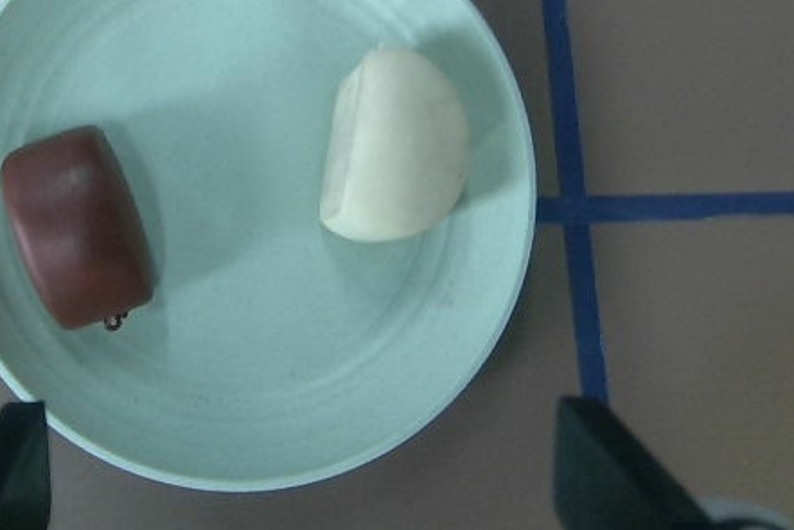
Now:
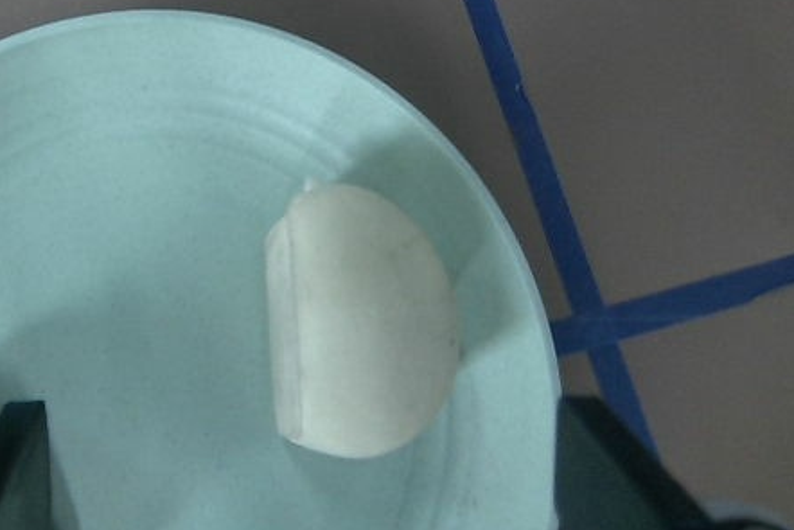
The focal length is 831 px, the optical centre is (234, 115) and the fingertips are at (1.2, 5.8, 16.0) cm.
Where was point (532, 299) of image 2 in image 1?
[528, 166]
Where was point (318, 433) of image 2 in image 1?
[350, 213]
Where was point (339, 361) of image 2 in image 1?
[376, 167]
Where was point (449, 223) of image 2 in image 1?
[481, 103]
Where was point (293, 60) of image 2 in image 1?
out of view
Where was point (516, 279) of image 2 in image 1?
[520, 149]
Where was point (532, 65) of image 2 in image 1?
out of view
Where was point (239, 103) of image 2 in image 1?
out of view
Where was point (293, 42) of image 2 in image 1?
out of view
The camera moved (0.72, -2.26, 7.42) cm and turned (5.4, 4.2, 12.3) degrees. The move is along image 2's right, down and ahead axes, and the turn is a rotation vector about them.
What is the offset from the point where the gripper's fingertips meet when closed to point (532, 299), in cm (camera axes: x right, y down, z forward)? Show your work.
In image 1: (528, 166)
Lens distortion: small
With the camera's turn undone = (528, 166) rotated by (-5.4, -4.2, -12.3) degrees = (475, 186)
Disparity in y = 186 - 299 = -113 px
Pixels from centre = 186 - 115 = 71 px
Depth = (focal length * move down - pixels from centre * move ahead) / disparity = (831 * (-2.26) - 71 * 7.42) / (-113) = (-1878.06 - 526.82) / (-113) = -2404.88 / (-113) = 21.3 cm
Right of the camera = (x - centre x) * depth / focal length = (532 - 234) * 21.3 / 831 = 7.6 cm
Down from the camera = (y - centre y) * depth / focal length = (299 - 115) * 21.3 / 831 = 4.7 cm
Offset = (right, down, depth) - fingertips = (7.6, 4.7, 21.3) - (1.2, 5.8, 16.0) = (6.4, -1.1, 5.3) cm
Would the fingertips close on that exact spot? no
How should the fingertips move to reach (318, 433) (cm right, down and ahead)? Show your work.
In image 1: (350, 213)
Lens distortion: small
With the camera's turn undone = (350, 213) rotated by (-5.4, -4.2, -12.3) degrees = (317, 271)
Disparity in y = 271 - 433 = -162 px
Pixels from centre = 271 - 115 = 156 px
Depth = (focal length * move down - pixels from centre * move ahead) / disparity = (831 * (-2.26) - 156 * 7.42) / (-162) = (-1878.06 - 1157.52) / (-162) = -3035.58 / (-162) = 18.7 cm
Right of the camera = (x - centre x) * depth / focal length = (318 - 234) * 18.7 / 831 = 1.9 cm
Down from the camera = (y - centre y) * depth / focal length = (433 - 115) * 18.7 / 831 = 7.2 cm
Offset = (right, down, depth) - fingertips = (1.9, 7.2, 18.7) - (1.2, 5.8, 16.0) = (0.7, 1.4, 2.7) cm
Would the fingertips close on that exact spot? no
